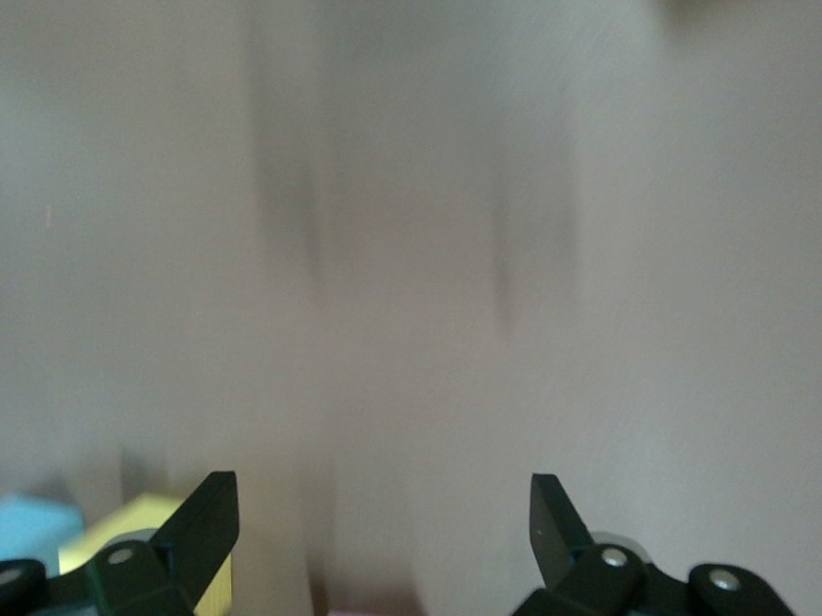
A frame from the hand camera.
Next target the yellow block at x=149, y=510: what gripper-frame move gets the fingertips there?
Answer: It needs 14.9cm to the left, 6.7cm down and 12.7cm forward.
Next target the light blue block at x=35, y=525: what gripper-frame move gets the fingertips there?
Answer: It needs 22.6cm to the left, 8.2cm down and 13.6cm forward.
